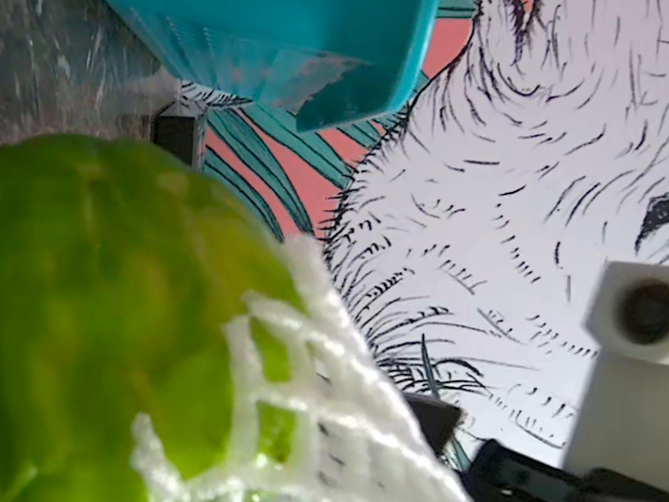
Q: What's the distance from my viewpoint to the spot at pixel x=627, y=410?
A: Approximately 27.1 cm
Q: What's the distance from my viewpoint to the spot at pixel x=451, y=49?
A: Approximately 74.0 cm
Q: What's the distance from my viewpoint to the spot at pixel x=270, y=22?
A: Approximately 20.8 cm
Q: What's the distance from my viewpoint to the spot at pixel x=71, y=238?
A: Approximately 8.0 cm
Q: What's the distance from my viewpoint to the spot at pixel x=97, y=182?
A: Approximately 8.7 cm
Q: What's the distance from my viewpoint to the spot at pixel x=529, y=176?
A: Approximately 74.8 cm
